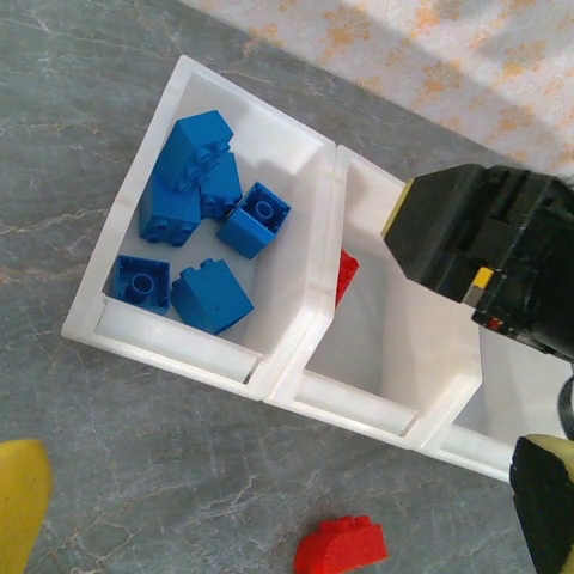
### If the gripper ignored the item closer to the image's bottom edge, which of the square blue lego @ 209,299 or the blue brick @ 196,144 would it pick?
the blue brick

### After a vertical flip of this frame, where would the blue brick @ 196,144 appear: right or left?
left

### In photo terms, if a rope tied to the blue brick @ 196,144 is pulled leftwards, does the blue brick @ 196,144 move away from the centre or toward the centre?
away from the centre

